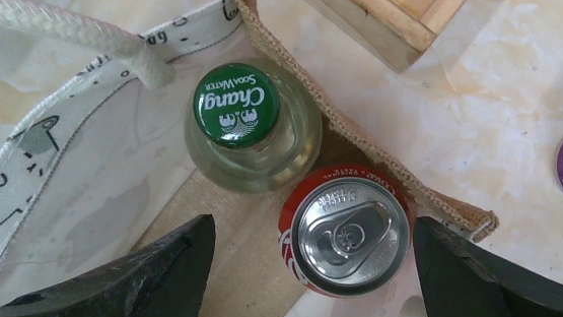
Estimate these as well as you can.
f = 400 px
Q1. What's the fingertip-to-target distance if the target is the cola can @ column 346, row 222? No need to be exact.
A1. 31 mm

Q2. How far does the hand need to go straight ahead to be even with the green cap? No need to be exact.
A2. 14 mm

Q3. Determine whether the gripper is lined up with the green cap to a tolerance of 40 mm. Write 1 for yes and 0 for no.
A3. 0

